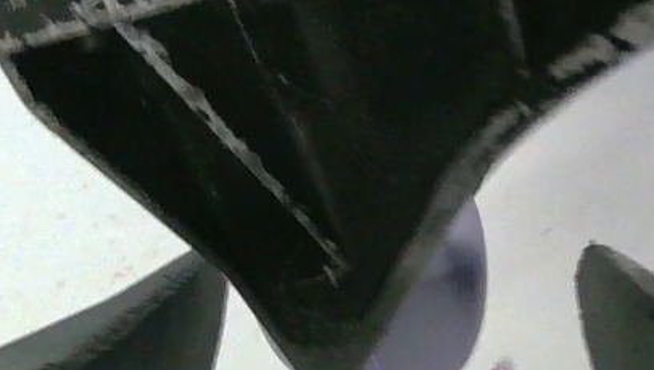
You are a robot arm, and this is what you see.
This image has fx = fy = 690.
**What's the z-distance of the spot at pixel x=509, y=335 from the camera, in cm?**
45.7

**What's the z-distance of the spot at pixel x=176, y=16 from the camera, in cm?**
8.2

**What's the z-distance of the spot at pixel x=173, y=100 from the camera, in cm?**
9.7

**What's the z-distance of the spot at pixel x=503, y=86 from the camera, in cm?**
6.3

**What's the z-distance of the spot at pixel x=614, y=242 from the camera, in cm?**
51.0

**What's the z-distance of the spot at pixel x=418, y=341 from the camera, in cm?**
13.0

